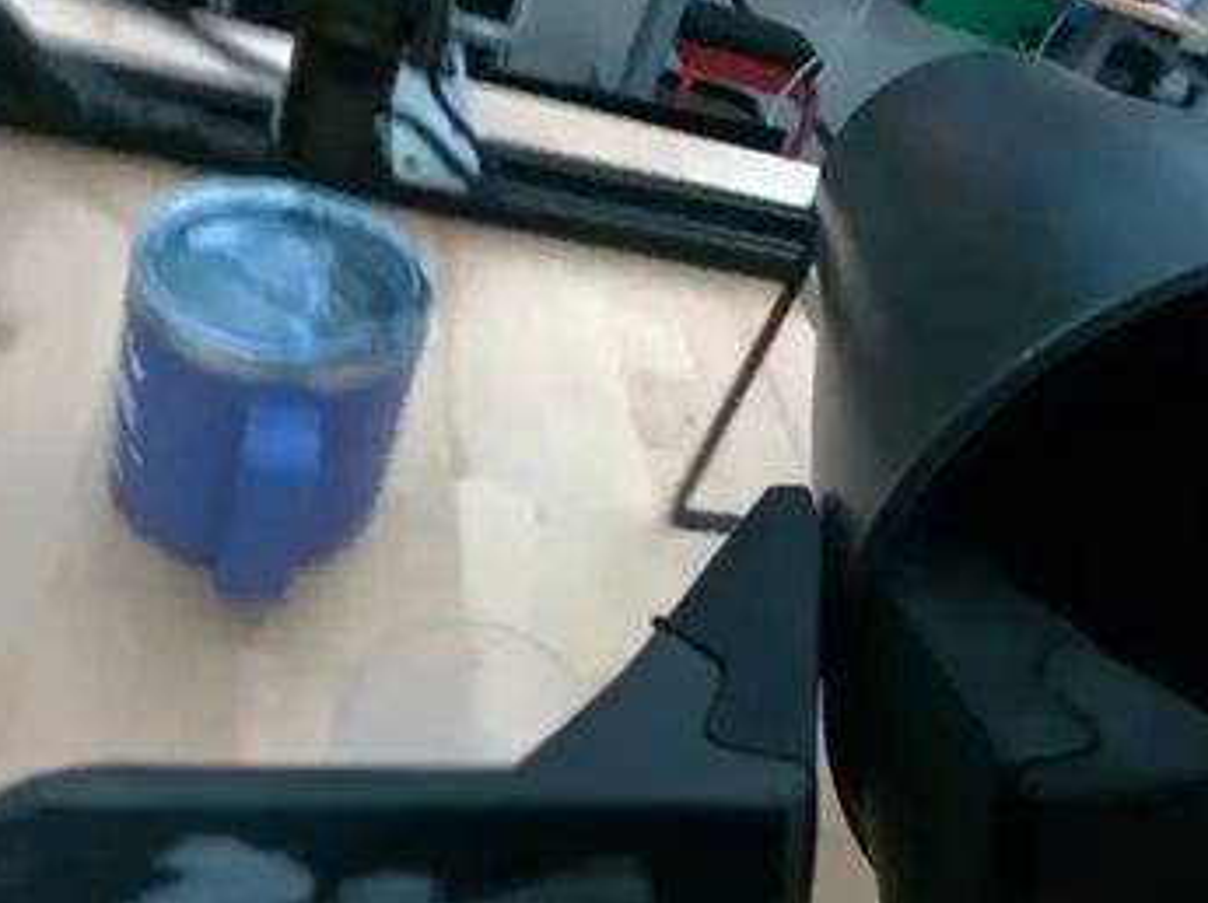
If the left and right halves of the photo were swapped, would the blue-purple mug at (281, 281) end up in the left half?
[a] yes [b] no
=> b
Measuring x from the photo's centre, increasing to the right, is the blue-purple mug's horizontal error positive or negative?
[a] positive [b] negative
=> b
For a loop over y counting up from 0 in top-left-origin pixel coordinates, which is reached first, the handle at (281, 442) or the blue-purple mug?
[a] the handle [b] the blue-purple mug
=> b
